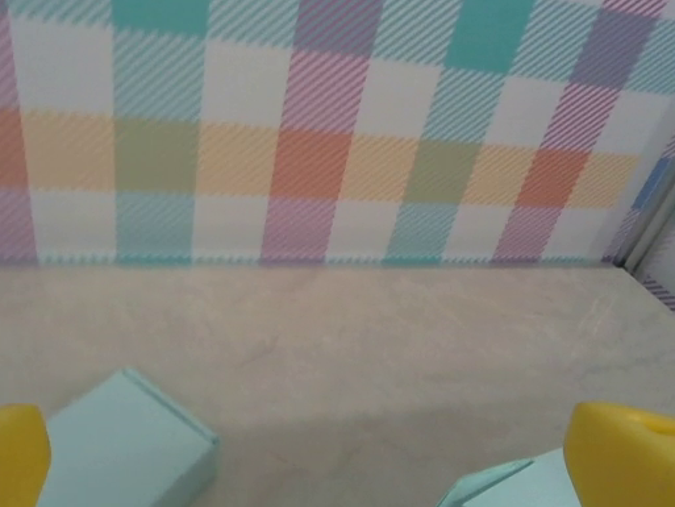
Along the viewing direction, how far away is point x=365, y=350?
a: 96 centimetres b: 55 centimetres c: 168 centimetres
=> b
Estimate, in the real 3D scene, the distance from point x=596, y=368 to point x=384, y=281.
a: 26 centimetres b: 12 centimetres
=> a
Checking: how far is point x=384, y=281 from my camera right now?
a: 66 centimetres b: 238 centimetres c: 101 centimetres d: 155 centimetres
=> a
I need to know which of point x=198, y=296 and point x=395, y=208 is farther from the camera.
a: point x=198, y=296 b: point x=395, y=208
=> b
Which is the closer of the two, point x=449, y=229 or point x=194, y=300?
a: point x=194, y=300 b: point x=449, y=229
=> a
